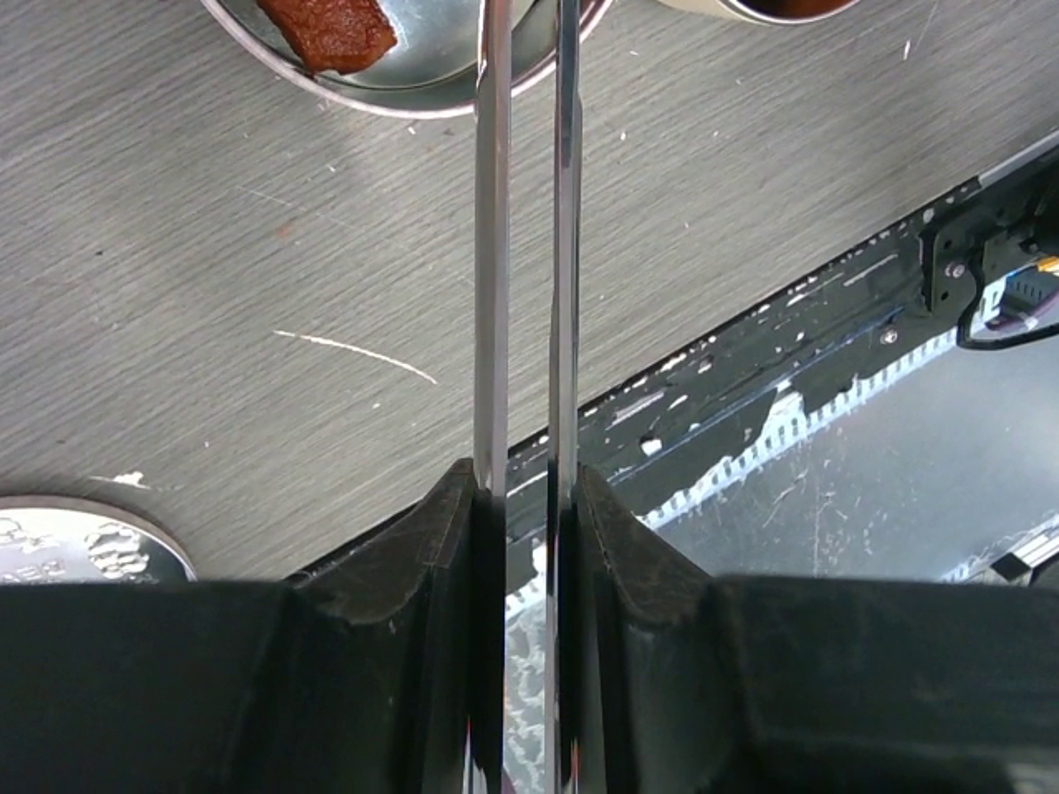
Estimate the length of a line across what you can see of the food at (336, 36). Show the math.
Physical size ~ 3.4 cm
Endpoints: (285, 36), (394, 36)
Size in pixels = 394 - 285 = 109 px
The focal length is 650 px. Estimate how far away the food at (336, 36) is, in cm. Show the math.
Distance from the camera = focal length * physical size / size in pixels = 650 * 3.4 / 109 = 20.3 cm
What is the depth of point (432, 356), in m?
0.313
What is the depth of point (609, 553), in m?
0.091
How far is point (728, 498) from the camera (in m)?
0.460
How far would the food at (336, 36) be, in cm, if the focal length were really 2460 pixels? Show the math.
Distance from the camera = focal length * physical size / size in pixels = 2460 * 3.4 / 109 = 76.7 cm
